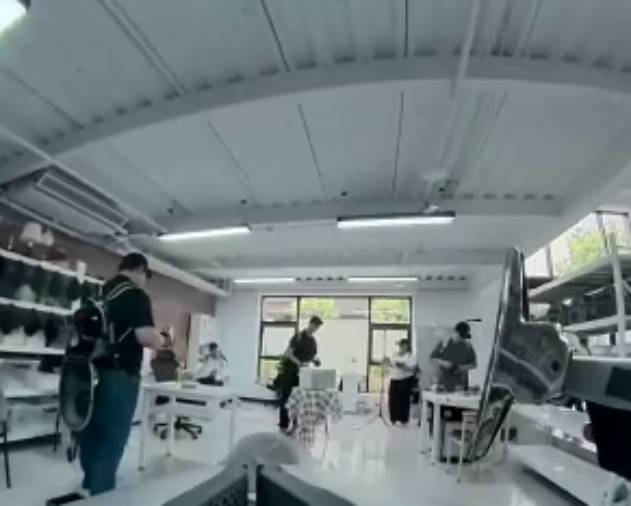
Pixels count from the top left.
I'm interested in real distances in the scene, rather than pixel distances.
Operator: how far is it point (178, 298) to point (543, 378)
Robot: 5.32 meters
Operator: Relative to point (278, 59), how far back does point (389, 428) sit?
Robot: 2.90 meters
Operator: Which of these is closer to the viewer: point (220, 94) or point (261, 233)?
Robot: Point (220, 94)
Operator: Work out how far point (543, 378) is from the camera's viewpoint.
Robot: 0.21 meters
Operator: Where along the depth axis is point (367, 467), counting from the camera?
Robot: 3.04 meters
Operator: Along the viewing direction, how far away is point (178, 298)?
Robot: 4.93 meters
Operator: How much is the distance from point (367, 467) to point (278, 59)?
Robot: 3.69 meters
